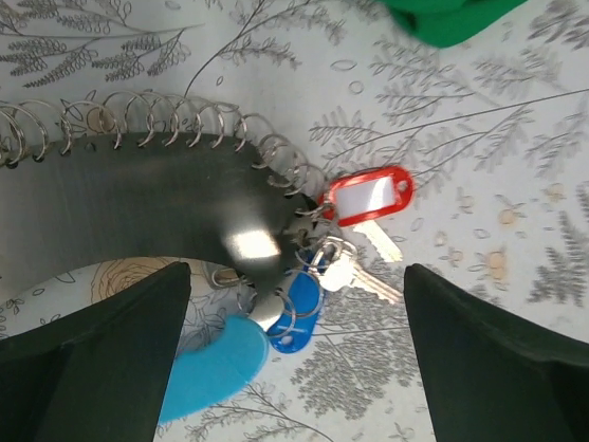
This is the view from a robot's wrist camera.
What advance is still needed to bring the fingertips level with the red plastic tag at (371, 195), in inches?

2.0 inches

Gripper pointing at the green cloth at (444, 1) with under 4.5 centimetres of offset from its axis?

nope

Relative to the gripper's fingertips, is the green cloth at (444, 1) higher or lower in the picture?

higher

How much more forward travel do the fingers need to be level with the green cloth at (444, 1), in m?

0.091 metres

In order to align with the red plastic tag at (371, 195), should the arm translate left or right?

right

